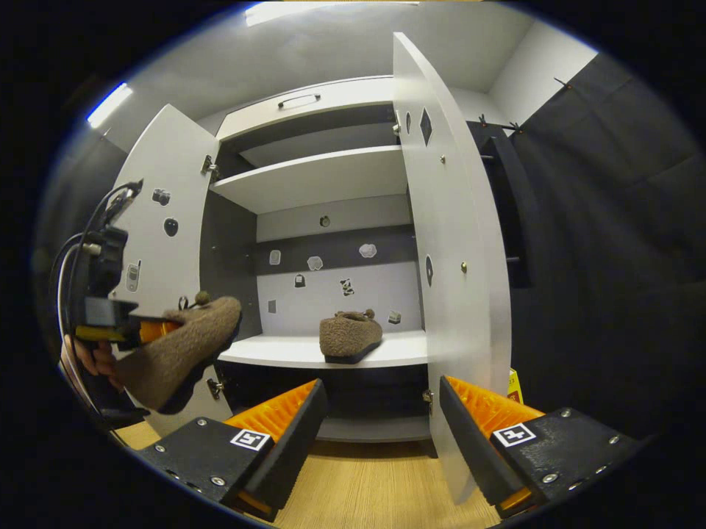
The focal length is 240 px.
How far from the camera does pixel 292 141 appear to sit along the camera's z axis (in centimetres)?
56.4

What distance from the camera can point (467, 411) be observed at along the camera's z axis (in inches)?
3.37

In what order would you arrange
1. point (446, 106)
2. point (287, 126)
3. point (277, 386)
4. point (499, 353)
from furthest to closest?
point (277, 386) > point (287, 126) > point (446, 106) > point (499, 353)

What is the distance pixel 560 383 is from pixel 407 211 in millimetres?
988

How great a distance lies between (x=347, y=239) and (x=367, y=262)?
9.6cm

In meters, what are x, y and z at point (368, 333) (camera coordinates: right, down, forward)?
(0.027, 0.142, 0.409)

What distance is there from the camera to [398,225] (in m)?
0.661

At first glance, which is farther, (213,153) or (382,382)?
(382,382)

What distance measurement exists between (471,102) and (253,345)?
7.701 ft

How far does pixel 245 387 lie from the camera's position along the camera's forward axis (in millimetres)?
522

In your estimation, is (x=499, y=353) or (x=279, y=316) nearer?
(x=499, y=353)

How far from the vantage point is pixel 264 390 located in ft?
1.908

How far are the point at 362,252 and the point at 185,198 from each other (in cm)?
49.8

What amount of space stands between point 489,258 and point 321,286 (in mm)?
593

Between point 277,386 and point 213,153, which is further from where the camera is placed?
point 277,386

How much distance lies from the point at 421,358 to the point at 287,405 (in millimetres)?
308

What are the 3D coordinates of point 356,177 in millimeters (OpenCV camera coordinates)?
(4, -241, 536)

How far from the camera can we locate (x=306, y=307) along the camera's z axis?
2.234 ft

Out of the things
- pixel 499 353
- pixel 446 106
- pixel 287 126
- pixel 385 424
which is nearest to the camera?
pixel 499 353

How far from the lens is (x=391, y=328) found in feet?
2.096

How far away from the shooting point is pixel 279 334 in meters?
0.672

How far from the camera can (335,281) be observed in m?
0.676

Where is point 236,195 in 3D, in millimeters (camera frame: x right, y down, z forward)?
(-320, -210, 556)
